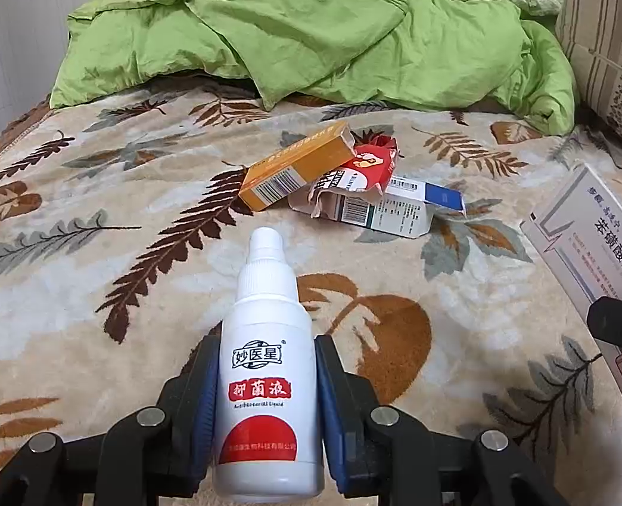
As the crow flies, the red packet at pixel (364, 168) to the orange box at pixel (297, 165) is 5 centimetres.
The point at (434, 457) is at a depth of 7 centimetres.
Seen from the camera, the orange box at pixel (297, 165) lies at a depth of 27 centimetres.
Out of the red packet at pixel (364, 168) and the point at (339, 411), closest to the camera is the point at (339, 411).
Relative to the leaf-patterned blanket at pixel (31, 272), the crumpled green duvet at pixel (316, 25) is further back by 29 centimetres.
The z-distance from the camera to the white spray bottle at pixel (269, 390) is 9 centimetres.
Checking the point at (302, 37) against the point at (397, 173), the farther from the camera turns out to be the point at (302, 37).
